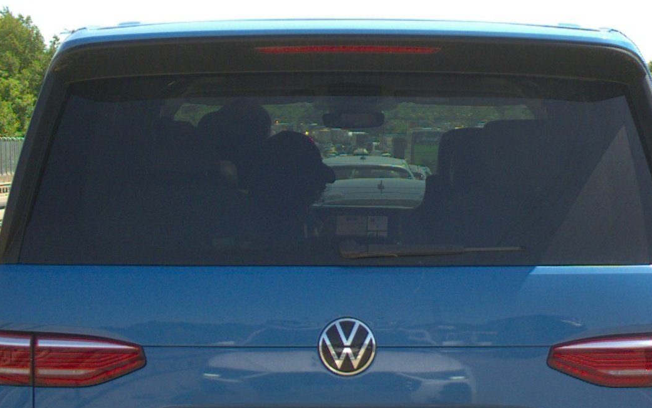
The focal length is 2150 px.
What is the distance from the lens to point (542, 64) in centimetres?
485

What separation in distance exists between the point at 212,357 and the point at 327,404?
0.28 metres

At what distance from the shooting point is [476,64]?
482 cm

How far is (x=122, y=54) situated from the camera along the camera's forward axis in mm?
4893

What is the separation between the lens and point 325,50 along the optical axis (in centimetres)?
481

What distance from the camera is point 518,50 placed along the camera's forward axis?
4.82 metres

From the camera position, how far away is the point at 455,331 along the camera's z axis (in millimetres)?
4820

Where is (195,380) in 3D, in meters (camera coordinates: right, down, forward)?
(-0.29, 0.39, 4.81)

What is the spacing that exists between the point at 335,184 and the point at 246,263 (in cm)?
51

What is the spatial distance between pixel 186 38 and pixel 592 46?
3.75ft

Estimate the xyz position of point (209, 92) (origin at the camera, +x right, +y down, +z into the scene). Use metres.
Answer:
(-0.27, -0.25, 4.94)

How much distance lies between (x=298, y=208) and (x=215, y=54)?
0.40m

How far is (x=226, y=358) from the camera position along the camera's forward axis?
15.8 ft

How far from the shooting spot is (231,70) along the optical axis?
4.86 m

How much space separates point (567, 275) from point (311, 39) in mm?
784

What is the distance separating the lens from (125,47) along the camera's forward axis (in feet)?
16.4

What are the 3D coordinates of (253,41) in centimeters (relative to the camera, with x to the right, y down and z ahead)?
(-17, -37, 501)

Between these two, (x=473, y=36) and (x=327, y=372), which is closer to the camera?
(x=327, y=372)

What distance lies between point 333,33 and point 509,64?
0.61 metres

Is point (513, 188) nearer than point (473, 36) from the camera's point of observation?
Yes
